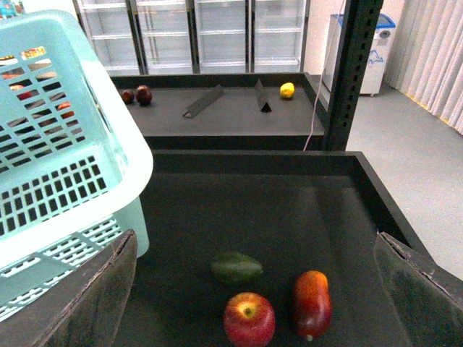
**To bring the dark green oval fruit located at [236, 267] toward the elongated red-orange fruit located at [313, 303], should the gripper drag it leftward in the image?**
no

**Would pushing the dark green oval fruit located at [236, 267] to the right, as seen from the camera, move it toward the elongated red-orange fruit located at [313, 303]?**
yes

